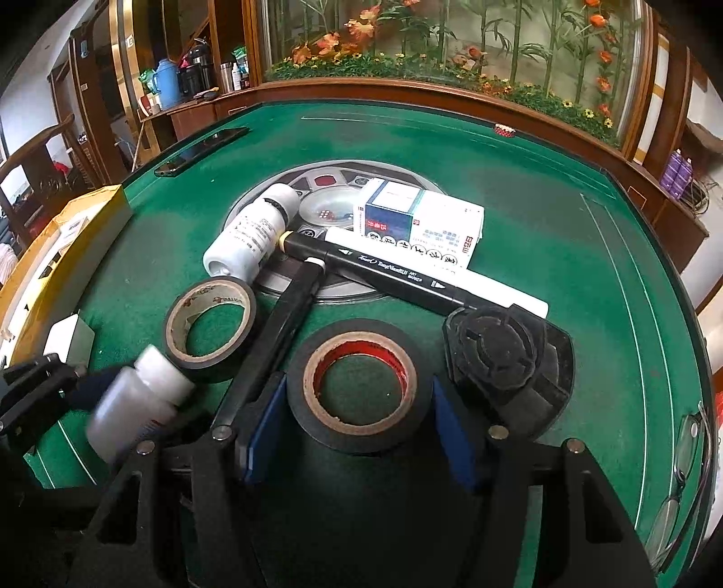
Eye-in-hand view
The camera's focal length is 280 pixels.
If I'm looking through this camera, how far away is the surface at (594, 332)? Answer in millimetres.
Approx. 141 mm.

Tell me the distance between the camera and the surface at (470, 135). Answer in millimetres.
Approx. 360 mm.

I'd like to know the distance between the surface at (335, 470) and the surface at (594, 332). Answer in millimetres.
Approx. 185 mm.

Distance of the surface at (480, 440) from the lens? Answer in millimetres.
Approx. 71 mm.

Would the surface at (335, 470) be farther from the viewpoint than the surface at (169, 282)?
No.

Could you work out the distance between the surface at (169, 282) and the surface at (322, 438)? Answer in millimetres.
Approx. 160 mm.

